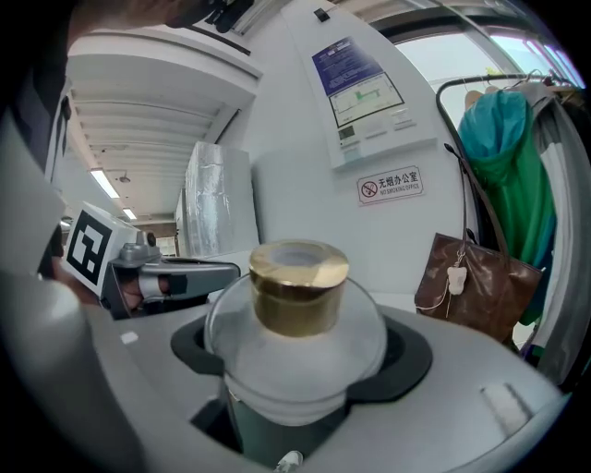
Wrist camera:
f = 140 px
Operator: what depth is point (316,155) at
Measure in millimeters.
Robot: 635
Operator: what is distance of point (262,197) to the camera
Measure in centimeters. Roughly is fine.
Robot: 92
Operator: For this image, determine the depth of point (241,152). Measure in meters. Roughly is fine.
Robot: 0.83
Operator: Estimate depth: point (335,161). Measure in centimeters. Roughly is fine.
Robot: 54
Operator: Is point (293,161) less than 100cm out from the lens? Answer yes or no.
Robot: yes
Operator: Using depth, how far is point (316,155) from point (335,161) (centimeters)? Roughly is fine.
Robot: 14
